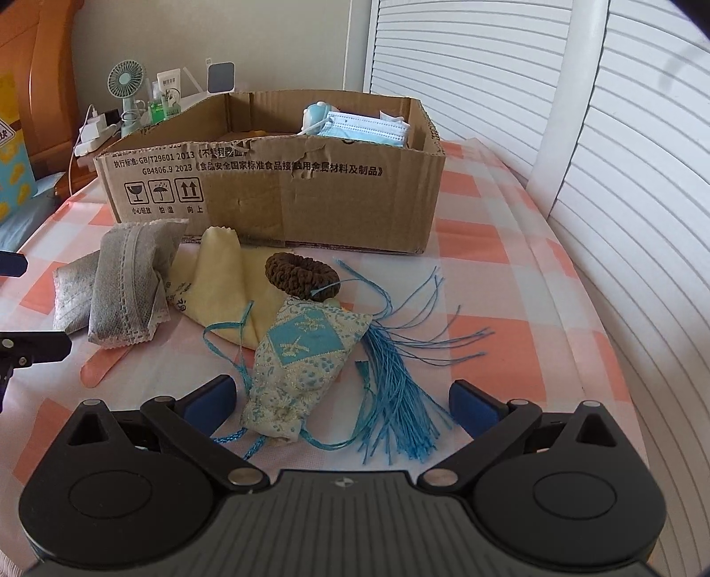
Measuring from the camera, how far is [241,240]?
227mm

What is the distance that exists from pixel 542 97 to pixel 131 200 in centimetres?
48.9

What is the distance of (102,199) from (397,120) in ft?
1.042

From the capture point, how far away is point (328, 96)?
14.01 inches

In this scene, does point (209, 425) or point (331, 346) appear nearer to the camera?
point (209, 425)

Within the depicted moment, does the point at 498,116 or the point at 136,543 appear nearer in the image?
the point at 136,543

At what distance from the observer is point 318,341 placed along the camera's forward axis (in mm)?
146

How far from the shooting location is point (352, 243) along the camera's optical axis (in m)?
0.222

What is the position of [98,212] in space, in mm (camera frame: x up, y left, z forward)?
(94, 258, 266)

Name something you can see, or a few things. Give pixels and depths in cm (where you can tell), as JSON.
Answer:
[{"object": "hair tie", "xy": [302, 275]}, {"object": "grey pouches", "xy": [120, 284], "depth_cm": 15.8}, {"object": "open cardboard box", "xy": [311, 195], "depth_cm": 19.8}, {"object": "sachet", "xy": [302, 360], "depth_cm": 13.9}]

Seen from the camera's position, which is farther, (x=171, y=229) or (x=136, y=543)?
(x=171, y=229)

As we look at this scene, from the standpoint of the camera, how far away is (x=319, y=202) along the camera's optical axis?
0.201 meters

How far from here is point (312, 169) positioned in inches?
7.32

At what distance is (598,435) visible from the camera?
68 mm

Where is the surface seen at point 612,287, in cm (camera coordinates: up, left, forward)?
(1.6, -28.3, 26.8)

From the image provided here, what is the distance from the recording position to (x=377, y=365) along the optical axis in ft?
0.536

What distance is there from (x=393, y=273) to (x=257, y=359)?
0.365 ft

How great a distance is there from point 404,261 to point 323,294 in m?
0.074
